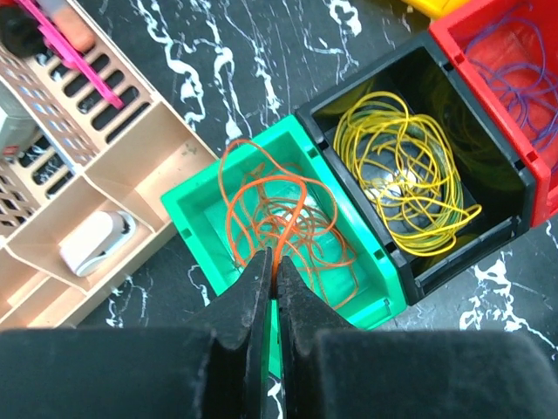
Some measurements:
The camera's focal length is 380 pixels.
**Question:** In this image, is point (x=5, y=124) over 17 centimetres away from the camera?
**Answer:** Yes.

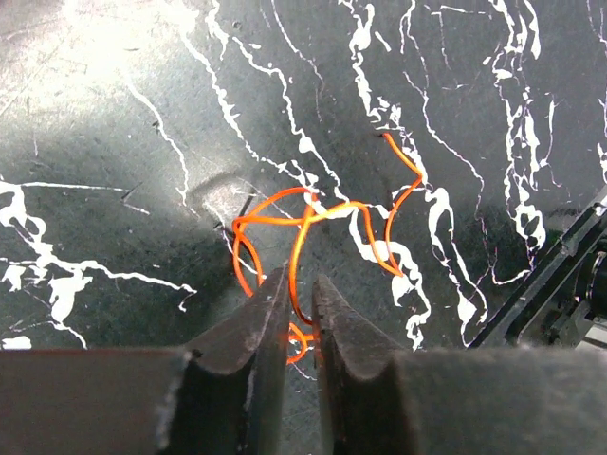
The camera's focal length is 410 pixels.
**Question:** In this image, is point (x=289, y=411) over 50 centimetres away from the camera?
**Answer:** No.

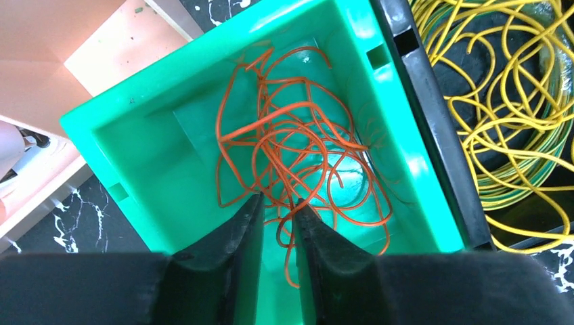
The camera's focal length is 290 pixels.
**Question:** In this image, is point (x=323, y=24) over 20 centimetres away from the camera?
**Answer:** No.

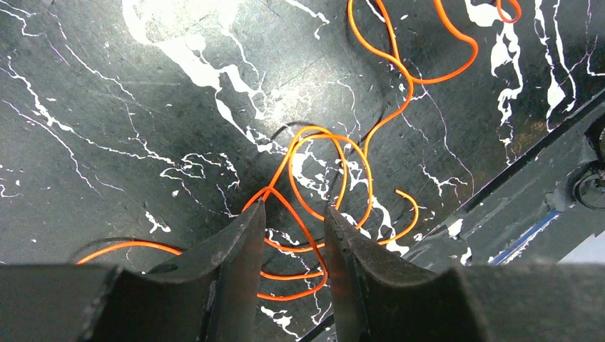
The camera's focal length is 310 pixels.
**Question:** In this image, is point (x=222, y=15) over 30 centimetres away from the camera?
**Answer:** No.

